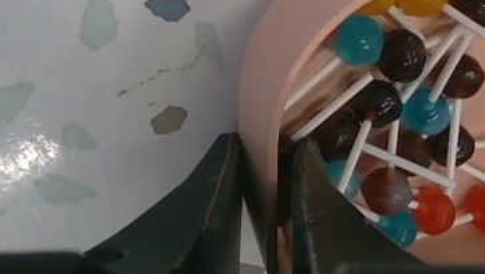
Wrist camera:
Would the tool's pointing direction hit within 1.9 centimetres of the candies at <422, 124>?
no

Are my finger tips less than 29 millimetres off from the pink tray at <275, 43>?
no

